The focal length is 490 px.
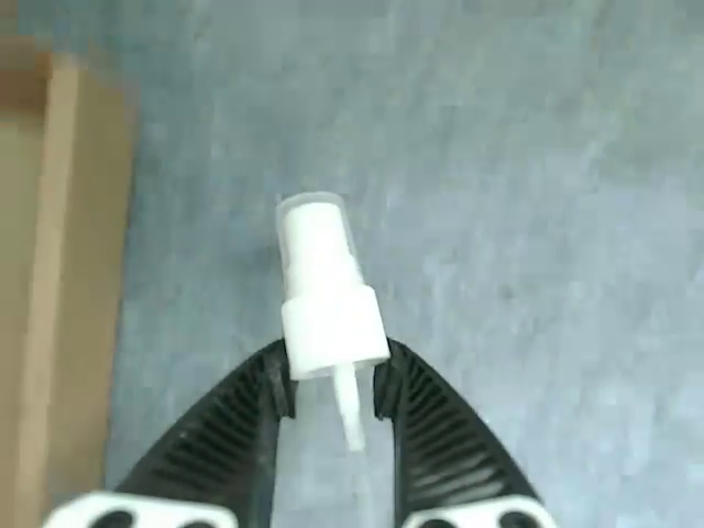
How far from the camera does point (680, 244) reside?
0.518 feet

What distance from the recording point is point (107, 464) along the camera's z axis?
153 mm

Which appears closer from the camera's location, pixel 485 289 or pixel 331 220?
pixel 331 220

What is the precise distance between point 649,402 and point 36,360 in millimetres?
173

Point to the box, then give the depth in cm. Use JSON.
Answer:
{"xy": [44, 274], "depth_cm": 10.8}

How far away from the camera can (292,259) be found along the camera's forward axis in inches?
4.68

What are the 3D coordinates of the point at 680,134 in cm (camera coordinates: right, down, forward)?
(9.9, -4.1, 15.6)

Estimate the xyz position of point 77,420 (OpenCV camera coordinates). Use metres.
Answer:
(-0.072, 0.039, 0.124)

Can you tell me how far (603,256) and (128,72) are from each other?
155mm

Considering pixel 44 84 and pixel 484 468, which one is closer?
pixel 484 468

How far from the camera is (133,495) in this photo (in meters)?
0.08

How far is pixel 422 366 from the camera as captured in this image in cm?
11.4

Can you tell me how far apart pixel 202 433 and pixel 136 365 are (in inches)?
2.86

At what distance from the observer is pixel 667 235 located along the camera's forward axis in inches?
6.20

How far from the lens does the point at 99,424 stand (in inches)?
5.40

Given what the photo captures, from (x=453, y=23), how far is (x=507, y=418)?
123 millimetres

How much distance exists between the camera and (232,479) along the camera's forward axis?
0.272 feet

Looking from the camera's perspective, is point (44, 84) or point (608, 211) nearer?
point (44, 84)
